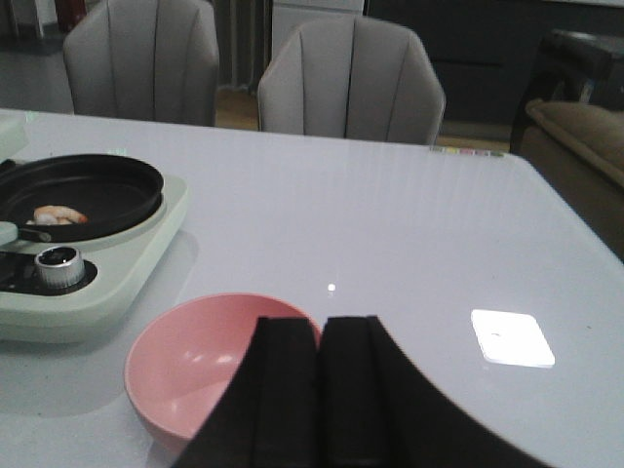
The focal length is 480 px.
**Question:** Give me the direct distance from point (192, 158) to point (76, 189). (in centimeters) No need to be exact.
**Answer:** 27 cm

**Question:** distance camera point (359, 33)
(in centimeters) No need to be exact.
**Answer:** 131 cm

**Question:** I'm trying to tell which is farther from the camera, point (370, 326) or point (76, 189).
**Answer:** point (76, 189)

